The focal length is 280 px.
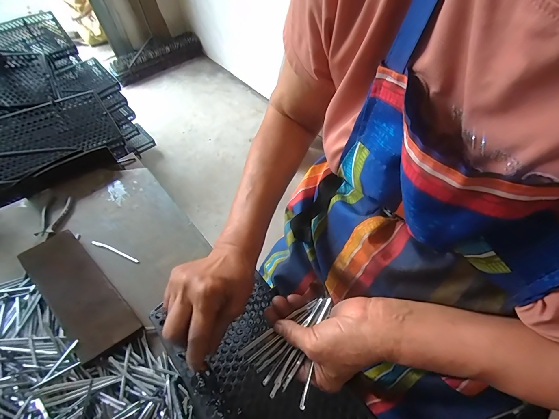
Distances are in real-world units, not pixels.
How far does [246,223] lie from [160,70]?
75.46 inches

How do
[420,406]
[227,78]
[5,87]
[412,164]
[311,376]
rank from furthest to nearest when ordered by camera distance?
[227,78]
[5,87]
[420,406]
[311,376]
[412,164]

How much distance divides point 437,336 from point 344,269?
0.427ft

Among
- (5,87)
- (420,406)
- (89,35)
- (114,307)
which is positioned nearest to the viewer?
(420,406)

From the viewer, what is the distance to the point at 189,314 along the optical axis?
0.886 feet

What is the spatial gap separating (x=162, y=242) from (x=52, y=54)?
0.985 metres

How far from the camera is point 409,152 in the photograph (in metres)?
0.177

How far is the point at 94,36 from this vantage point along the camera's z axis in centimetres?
215.2

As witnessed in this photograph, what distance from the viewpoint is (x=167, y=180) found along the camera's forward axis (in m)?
1.314

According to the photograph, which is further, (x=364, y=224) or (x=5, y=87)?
(x=5, y=87)

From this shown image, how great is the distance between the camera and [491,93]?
15.8 cm

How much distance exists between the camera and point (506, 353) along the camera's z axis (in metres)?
0.222

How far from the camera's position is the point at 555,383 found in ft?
0.688

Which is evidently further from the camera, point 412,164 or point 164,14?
point 164,14

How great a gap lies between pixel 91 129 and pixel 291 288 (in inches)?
24.61

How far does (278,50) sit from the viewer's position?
1762 millimetres

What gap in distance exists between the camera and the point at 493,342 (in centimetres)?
22.8

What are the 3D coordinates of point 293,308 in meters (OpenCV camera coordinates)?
(0.016, 0.115, 0.323)

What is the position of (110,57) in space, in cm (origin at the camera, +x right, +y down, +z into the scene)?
(-129.9, -117.1, 215.0)

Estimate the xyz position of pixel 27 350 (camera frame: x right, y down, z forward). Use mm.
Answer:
(-362, 203, 401)

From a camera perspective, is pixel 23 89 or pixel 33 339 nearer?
pixel 33 339

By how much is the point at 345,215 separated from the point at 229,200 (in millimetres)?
940

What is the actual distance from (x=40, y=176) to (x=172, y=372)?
0.485 meters
